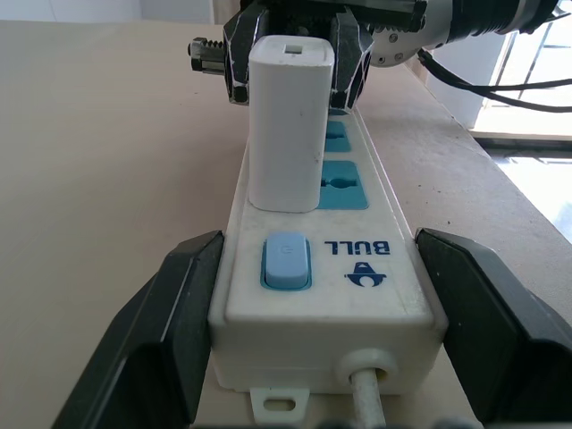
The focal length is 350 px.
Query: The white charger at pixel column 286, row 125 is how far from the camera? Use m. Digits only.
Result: 0.098
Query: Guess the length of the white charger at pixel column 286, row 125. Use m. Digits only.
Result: 0.054
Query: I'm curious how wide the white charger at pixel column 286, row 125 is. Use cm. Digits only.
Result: 2.2
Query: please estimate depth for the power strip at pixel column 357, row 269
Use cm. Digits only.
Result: 9.5
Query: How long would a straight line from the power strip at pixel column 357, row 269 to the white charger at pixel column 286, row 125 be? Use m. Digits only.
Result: 0.044
